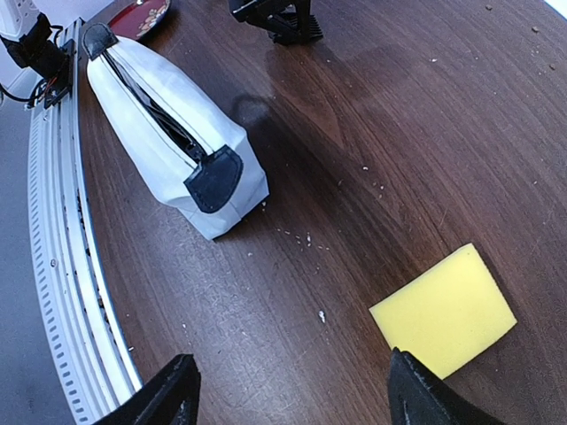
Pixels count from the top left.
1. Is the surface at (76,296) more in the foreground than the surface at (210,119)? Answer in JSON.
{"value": false}
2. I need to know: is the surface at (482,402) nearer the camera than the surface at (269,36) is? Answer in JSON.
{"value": true}
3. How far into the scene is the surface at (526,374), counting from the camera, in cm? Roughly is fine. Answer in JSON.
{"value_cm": 16}
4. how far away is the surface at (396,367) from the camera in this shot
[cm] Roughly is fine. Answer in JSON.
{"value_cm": 9}
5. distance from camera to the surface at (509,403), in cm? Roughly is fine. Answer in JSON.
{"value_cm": 16}
